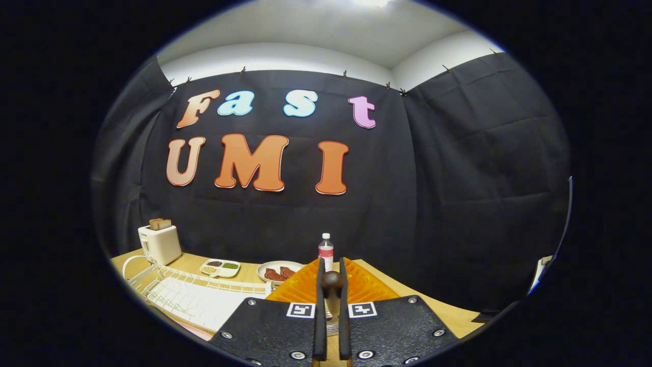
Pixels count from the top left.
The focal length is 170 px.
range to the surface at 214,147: 0.670 m
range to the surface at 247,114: 0.733 m
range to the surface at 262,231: 0.690 m
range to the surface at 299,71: 0.852 m
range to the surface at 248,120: 0.731 m
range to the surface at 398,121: 0.931 m
